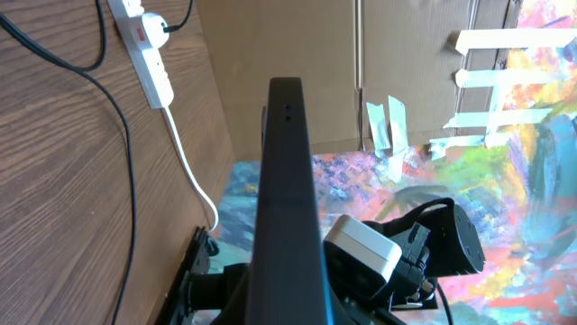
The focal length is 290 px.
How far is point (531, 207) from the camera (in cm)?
110.4
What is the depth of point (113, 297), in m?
0.39
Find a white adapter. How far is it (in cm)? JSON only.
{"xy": [141, 26], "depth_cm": 43.9}
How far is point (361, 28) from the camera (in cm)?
82.0
